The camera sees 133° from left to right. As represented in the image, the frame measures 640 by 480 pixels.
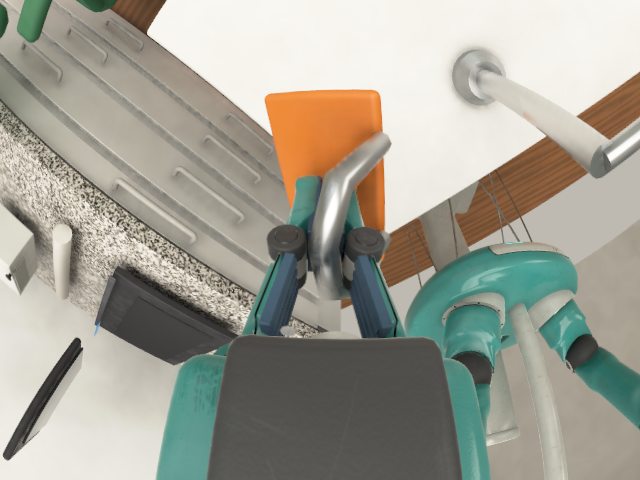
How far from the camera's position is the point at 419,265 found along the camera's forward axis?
1886 millimetres

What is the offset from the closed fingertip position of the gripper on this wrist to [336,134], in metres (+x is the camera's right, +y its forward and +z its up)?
(0.006, -0.002, 0.040)

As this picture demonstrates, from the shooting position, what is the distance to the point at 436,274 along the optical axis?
1.997 ft

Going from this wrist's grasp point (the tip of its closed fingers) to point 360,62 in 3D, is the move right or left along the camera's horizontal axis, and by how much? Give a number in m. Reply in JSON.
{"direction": "right", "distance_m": 0.055}

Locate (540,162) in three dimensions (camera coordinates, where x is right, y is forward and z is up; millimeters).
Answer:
(1303, 1222, 458)

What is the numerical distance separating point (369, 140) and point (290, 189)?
79 mm

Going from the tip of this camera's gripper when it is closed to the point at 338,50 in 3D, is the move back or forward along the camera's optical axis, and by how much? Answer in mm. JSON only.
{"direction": "forward", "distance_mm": 190}

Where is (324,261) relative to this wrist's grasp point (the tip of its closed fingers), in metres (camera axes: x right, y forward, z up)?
(-0.001, -0.037, -0.022)

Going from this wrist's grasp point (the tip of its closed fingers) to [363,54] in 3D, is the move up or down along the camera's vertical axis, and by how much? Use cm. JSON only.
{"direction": "up", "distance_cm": 24.8}

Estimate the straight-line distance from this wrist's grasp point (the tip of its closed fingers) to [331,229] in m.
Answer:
0.042

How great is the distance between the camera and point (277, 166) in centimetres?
115.2

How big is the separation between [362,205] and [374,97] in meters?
0.063

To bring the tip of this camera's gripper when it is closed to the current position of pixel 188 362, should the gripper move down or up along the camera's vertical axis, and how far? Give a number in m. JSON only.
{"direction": "down", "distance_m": 0.042}

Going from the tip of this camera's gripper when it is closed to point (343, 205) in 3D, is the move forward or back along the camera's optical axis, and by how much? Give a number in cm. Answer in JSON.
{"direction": "back", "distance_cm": 4.1}

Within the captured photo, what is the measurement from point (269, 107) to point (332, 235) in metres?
0.094

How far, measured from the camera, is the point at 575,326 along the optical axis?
18.39 inches

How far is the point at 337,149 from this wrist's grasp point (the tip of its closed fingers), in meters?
0.034

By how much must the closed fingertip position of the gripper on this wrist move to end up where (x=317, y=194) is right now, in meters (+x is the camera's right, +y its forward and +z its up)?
(-0.004, -0.011, 0.006)

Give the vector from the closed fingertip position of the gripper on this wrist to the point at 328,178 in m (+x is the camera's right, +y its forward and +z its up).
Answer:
(0.000, -0.040, 0.007)

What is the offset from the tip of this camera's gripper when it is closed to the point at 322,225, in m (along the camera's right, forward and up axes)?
(-0.002, -0.040, -0.009)
